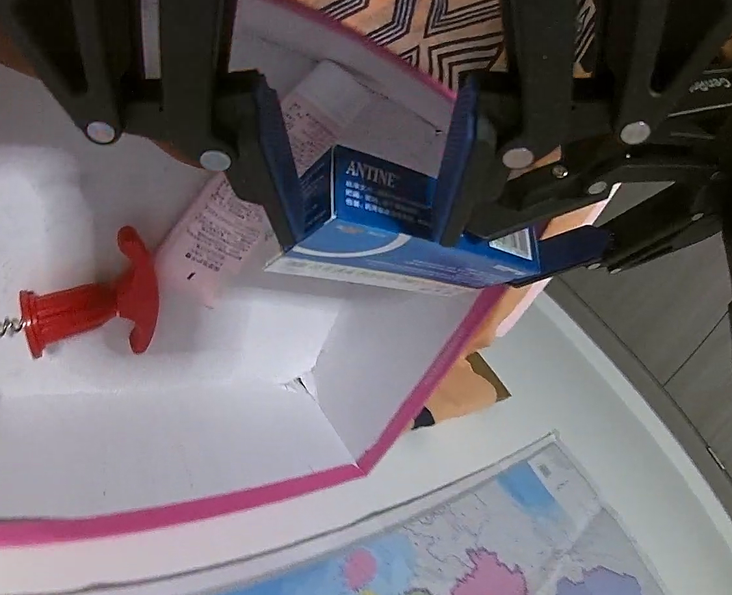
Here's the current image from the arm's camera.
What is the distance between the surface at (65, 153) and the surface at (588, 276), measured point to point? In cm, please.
Approx. 147.1 cm
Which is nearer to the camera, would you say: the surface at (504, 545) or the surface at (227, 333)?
The surface at (227, 333)
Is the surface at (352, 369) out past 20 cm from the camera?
Yes
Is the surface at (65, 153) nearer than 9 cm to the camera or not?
No
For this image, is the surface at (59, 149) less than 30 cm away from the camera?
Yes
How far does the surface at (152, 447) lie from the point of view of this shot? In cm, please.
Approx. 21.0 cm
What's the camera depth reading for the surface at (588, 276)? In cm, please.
Approx. 127.7 cm
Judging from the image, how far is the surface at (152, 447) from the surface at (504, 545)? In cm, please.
Approx. 36.2 cm
